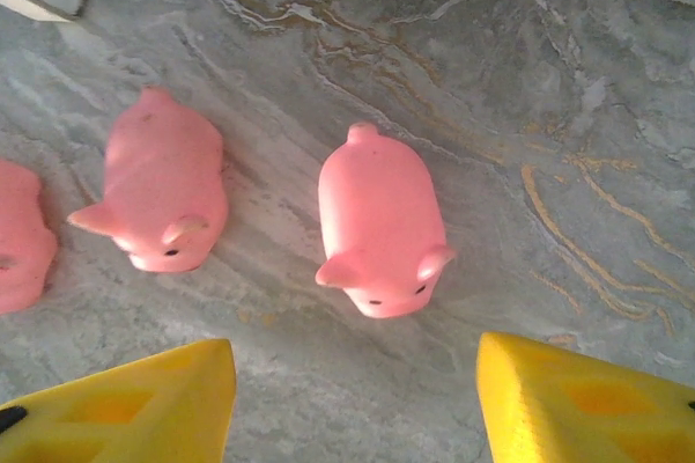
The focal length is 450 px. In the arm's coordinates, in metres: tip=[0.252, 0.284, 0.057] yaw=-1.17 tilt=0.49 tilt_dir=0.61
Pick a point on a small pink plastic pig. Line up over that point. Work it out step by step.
Small pink plastic pig: at (389, 252)
Going straight down, the gripper lands at: (369, 313)
Error right in the image ≈ 0.007 m
Error up in the image ≈ 0.021 m
Image right, in the arm's axes = (cos(yaw), sin(yaw)) = (cos(-1.17), sin(-1.17)) = (0.390, -0.921)
Image up, in the arm's axes = (-sin(yaw), cos(yaw)) = (0.921, 0.390)
Move = error right * image right + error up * image up = 0.007 * (0.390, -0.921) + 0.021 * (0.921, 0.390) = (0.022, 0.002) m
Goal = tip + move = (0.252, 0.284) + (0.022, 0.002) = (0.274, 0.286) m
Length of the move = sqrt(0.022^2 + 0.002^2) = 0.022 m
Lined up before moving (within 0.02 m)? 0.022 >= 0.02, so no
